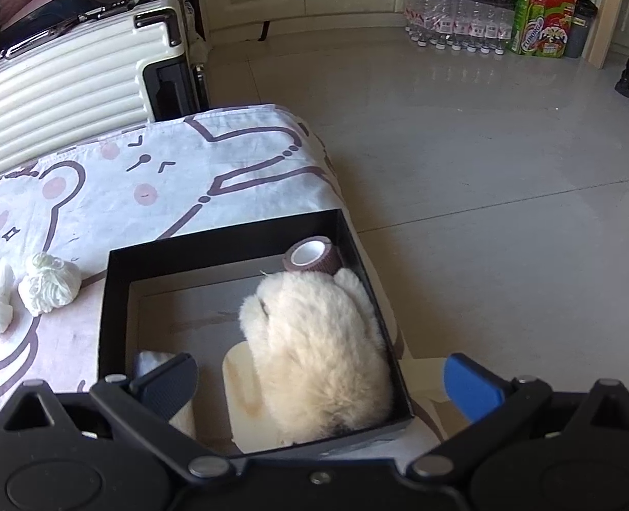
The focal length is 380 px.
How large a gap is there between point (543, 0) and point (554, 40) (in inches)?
8.08

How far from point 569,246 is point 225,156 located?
23.72 inches

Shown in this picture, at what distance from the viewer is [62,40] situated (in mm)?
398

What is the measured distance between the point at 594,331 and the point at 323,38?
1.22m

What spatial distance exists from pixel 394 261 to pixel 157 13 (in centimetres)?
50.9

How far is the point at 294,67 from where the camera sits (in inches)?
40.88

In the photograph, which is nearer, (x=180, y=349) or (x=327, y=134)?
(x=180, y=349)

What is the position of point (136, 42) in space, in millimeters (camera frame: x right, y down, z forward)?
(-250, -297, 431)

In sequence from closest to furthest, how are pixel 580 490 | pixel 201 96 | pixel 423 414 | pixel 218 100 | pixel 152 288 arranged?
pixel 580 490, pixel 423 414, pixel 152 288, pixel 201 96, pixel 218 100

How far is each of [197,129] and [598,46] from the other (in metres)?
1.76

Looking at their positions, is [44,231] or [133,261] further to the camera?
[44,231]

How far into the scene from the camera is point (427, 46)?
1158mm

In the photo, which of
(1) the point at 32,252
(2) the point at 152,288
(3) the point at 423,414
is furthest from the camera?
(1) the point at 32,252

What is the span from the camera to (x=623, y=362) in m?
0.44

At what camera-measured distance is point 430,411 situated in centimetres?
29.1

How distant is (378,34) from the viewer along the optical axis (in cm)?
122.5

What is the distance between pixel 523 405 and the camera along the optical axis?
70 mm

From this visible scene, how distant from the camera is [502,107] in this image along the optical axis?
0.90m

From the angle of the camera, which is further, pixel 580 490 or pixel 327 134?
pixel 327 134

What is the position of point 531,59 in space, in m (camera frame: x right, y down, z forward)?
(0.838, -0.771, 1.170)

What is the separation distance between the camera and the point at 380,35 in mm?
1225

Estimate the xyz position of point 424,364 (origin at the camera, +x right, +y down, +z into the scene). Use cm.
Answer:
(9.6, 9.5, 31.6)

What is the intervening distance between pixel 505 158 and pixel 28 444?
87.9cm
